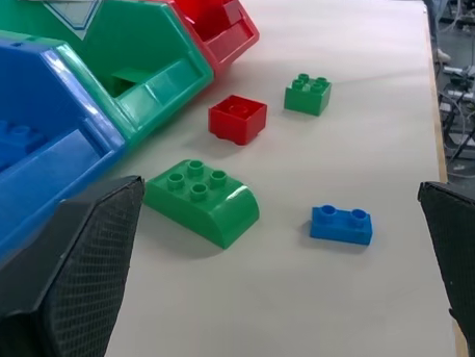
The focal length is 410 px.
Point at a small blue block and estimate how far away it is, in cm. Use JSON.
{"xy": [338, 225], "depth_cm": 21.6}
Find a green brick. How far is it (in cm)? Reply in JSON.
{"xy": [192, 194], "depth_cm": 21.1}
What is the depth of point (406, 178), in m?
0.269
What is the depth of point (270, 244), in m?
0.215
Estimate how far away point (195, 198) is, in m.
0.211
